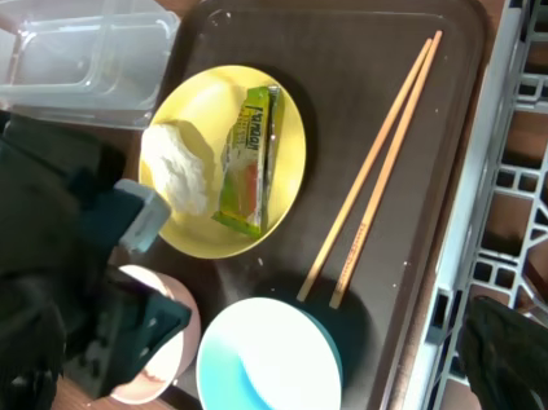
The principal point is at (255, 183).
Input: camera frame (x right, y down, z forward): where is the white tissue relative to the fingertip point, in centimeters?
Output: (-7.6, -5.0, 31.5)
